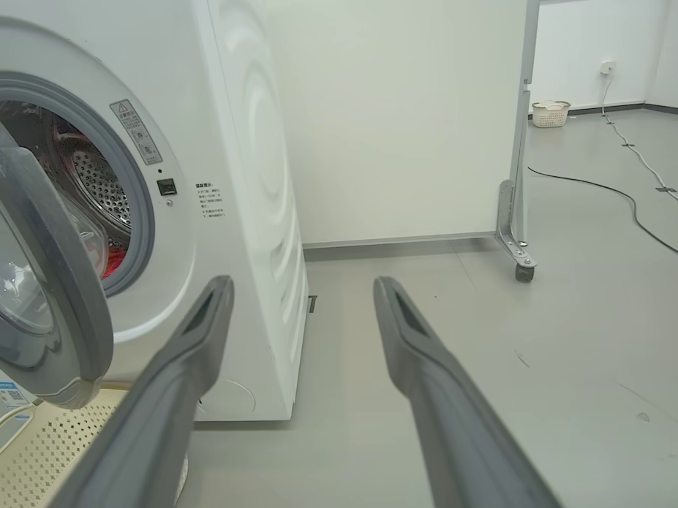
(1) Is point (x=590, y=341) or point (x=233, y=176) the nearer one?
Solution: point (x=233, y=176)
(2) Is point (x=48, y=422) or point (x=276, y=24) the nearer one?
Solution: point (x=48, y=422)
(3) Is point (x=605, y=345) or point (x=458, y=184) the nearer one?
Solution: point (x=605, y=345)
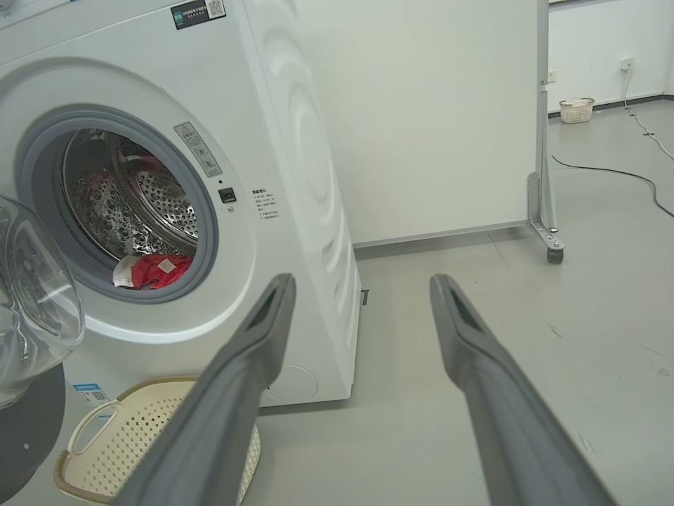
(4) Is the small pale basket located at (x=575, y=109) or the white panel located at (x=448, y=119) the nearer one?
Solution: the white panel
(5) Is point (x=372, y=284) or point (x=60, y=350) the nearer one?
Solution: point (x=60, y=350)
(6) Is point (x=500, y=38) or point (x=150, y=89) the nearer one?
Solution: point (x=150, y=89)
